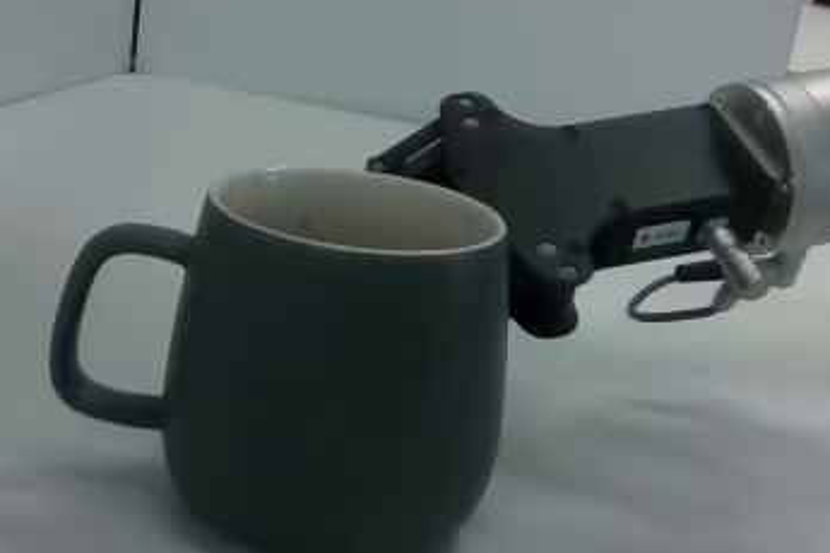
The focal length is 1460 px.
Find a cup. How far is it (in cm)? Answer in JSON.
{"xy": [338, 393], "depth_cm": 36.0}
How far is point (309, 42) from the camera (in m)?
0.902
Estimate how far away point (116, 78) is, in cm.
93.8
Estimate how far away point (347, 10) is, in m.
0.887
